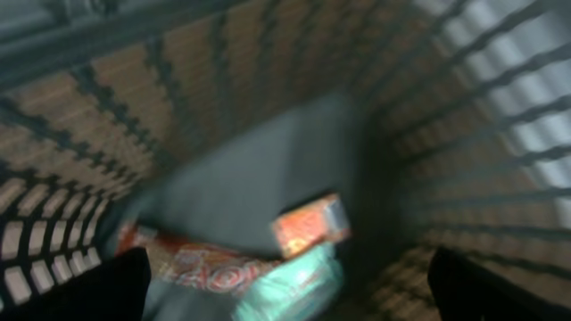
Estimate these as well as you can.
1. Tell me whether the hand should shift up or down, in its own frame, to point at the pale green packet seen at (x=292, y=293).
Down.
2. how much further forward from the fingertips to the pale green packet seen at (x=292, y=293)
Approximately 14.7 centimeters.
